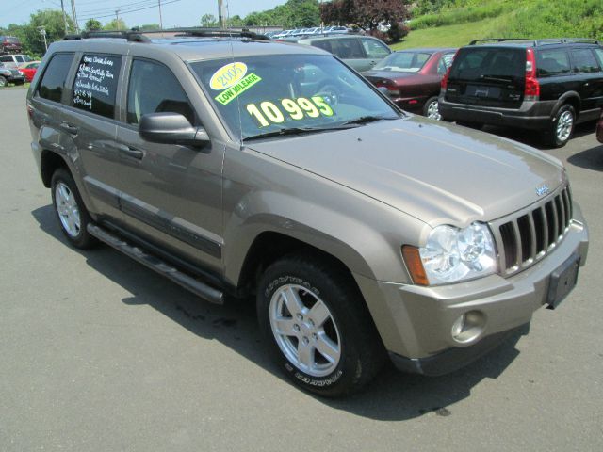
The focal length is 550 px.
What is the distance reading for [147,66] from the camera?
12.5 feet

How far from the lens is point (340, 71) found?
4.35m

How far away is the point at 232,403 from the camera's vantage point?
9.73ft

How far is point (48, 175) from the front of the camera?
212 inches

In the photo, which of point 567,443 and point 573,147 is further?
point 573,147

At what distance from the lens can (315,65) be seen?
417cm

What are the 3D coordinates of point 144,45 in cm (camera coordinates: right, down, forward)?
(-111, -127, 388)

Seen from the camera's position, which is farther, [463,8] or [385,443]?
[463,8]

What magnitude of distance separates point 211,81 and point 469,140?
1685 mm

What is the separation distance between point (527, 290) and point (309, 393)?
4.19 feet

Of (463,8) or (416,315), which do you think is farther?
(463,8)

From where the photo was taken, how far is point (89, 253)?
5.13 meters

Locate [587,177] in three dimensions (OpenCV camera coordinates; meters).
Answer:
(3.80, -0.65, 7.32)

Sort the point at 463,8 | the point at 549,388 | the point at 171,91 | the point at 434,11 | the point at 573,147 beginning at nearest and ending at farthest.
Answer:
the point at 549,388
the point at 171,91
the point at 573,147
the point at 463,8
the point at 434,11

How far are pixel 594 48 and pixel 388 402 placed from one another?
9.42 metres

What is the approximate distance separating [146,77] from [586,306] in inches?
137

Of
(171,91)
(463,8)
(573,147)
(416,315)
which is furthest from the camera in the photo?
(463,8)

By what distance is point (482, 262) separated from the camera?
254cm

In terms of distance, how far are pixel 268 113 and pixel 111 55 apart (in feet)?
5.11

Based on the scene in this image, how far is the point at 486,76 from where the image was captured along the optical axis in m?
9.08

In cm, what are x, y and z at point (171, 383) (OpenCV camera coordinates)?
(-74, 90, 315)

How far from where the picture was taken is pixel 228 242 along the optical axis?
3.19 metres

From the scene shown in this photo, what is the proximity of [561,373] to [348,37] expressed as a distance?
12868 millimetres
